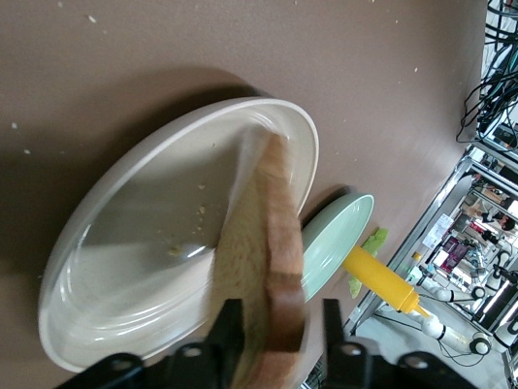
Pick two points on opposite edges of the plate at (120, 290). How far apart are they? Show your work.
Actual size ≈ 18.0 cm
Opposite edges: (54, 362), (281, 101)
Size in the image = √((281 - 54)² + (362 - 101)²) = 346 px
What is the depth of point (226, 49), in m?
0.20
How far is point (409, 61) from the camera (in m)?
0.41
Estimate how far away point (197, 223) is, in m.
0.25
